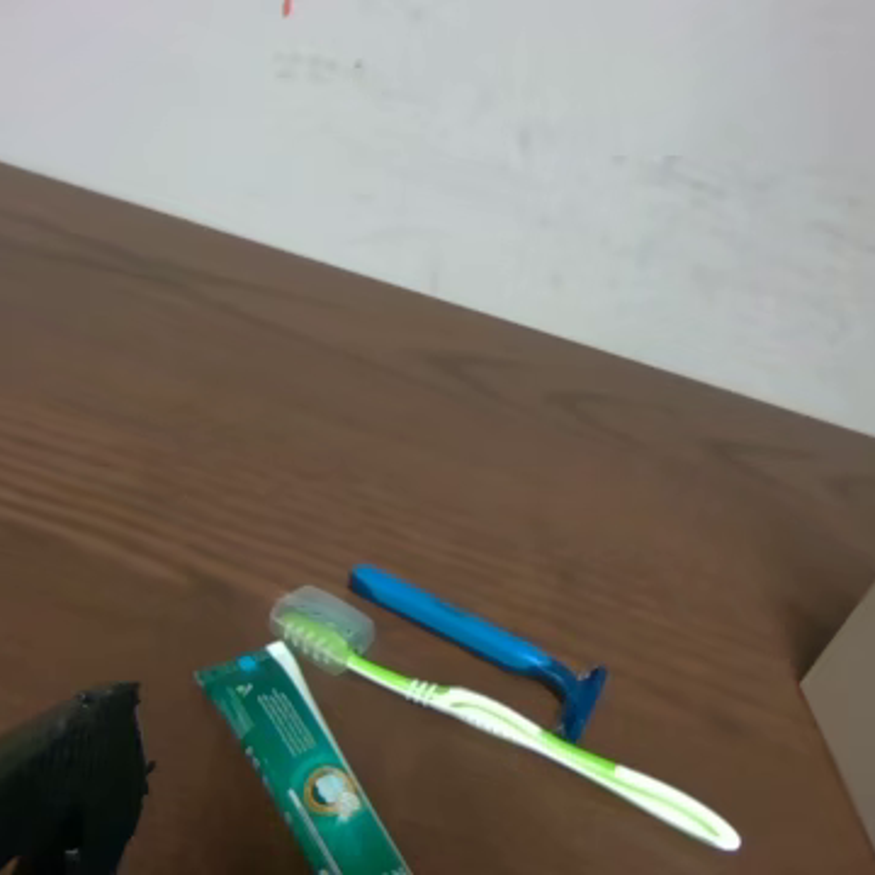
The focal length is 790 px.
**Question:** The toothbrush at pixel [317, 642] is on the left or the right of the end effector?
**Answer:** left

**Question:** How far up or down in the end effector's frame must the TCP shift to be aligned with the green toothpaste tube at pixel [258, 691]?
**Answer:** down by 12.5 centimeters

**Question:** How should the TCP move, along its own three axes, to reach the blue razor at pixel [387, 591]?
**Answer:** left by 4.8 centimeters, down by 12.9 centimeters, forward by 19.6 centimeters

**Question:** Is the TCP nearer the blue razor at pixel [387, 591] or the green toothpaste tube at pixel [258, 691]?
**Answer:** the green toothpaste tube

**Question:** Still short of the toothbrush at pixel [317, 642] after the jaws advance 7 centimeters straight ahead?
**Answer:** yep

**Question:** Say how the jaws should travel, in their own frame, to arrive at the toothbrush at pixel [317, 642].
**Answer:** left by 6.9 centimeters, down by 12.5 centimeters, forward by 16.0 centimeters

